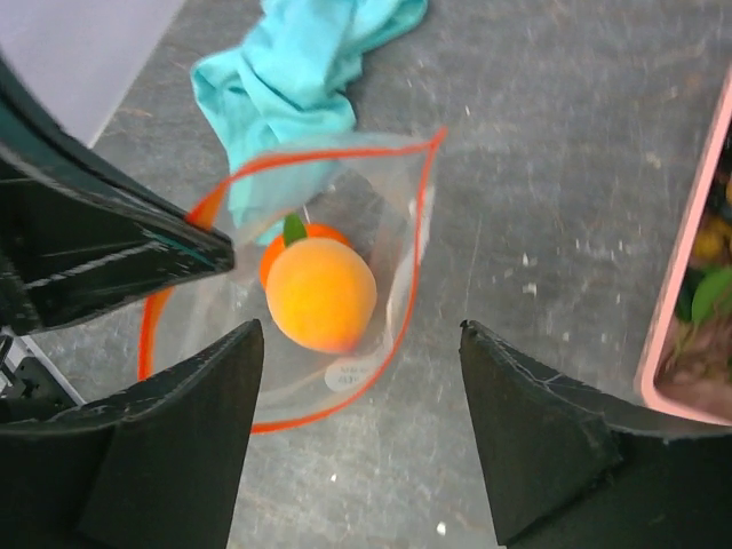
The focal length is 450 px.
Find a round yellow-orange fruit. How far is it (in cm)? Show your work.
Location: (321, 285)
Opposite edges: (269, 273), (371, 314)
Size in the image = sqrt((371 - 269)^2 + (314 - 273)^2) = 110 px
Real size ≈ 7.8 cm
Distance = focal length * real size / size in the image = 450 * 7.8 / 110 = 31.9 cm
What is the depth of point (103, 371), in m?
0.508
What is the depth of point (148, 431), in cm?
6.9
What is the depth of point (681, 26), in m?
0.375
